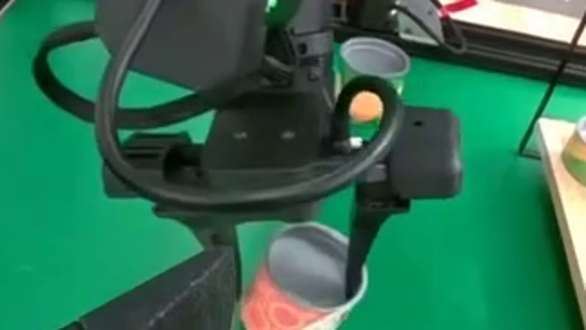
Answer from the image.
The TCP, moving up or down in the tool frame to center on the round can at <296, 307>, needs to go 125 mm down.
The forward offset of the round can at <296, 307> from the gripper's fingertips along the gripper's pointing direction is 184 mm.
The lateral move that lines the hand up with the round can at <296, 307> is 52 mm to the left.
